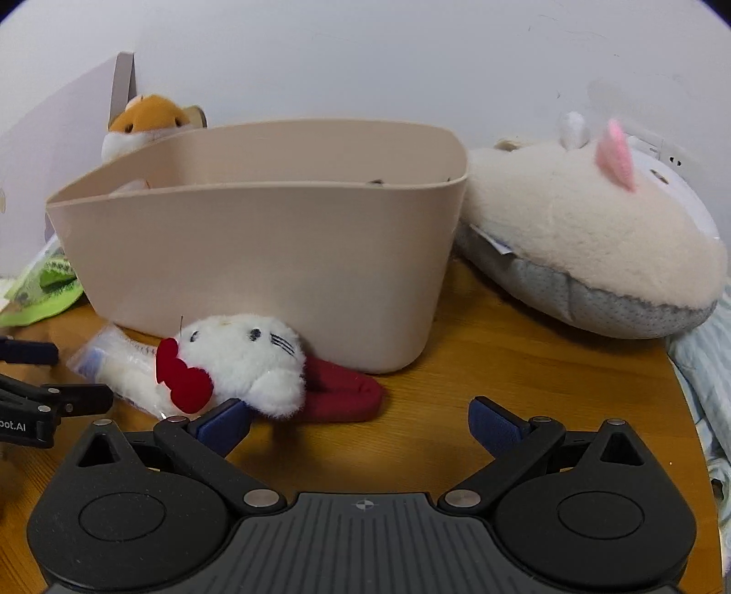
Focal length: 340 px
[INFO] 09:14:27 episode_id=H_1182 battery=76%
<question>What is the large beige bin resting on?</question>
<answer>The wooden table.</answer>
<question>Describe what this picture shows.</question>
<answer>A robot gripper faces a wooden table holding a large beige bin, with several soft plush toys around it.</answer>
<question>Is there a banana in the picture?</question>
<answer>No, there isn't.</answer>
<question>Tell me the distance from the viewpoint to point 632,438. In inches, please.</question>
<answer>approx. 2.7 inches</answer>
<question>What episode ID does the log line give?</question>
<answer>The episode ID is H_1182.</answer>
